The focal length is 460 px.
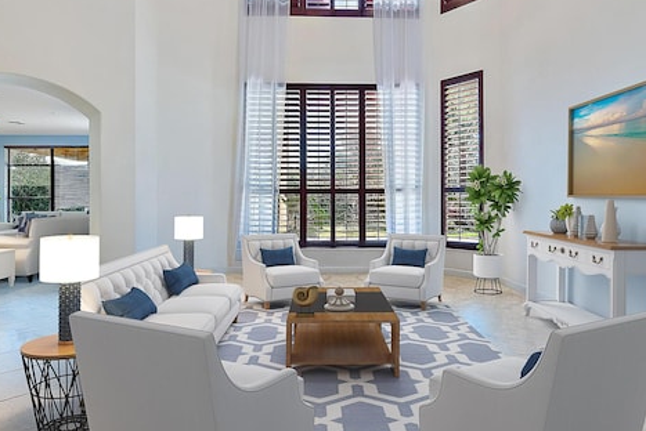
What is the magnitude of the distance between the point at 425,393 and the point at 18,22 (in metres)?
5.42

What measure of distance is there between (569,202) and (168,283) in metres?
4.41

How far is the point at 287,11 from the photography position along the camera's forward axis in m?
7.67

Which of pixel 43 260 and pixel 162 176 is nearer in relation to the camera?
pixel 43 260

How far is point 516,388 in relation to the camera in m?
1.83

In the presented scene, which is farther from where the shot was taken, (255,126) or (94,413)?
(255,126)

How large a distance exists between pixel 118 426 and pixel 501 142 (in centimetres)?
626

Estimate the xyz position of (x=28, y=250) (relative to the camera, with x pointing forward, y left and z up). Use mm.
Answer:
(7203, 4491, -533)

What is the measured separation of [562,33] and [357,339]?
13.5 feet

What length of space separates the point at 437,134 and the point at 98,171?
5170 millimetres

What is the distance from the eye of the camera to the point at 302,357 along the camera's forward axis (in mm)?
3659

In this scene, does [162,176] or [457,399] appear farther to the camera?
[162,176]

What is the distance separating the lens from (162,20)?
6.79 metres

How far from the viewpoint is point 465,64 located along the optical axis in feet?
23.8

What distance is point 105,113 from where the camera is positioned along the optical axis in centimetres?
561

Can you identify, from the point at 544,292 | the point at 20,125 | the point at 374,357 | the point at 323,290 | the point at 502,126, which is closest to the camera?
the point at 374,357

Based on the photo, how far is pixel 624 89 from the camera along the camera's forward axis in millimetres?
4041

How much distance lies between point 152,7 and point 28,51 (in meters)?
1.97

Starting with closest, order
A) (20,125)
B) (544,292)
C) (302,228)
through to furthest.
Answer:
(544,292)
(302,228)
(20,125)

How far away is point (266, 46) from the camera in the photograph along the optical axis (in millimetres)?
7675

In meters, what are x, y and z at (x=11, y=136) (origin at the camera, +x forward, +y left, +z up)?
(12.55, 8.29, 2.13)

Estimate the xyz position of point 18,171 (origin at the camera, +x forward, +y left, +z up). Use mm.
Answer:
(12783, 8251, 1193)

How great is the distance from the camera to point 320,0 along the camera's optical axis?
7.87m
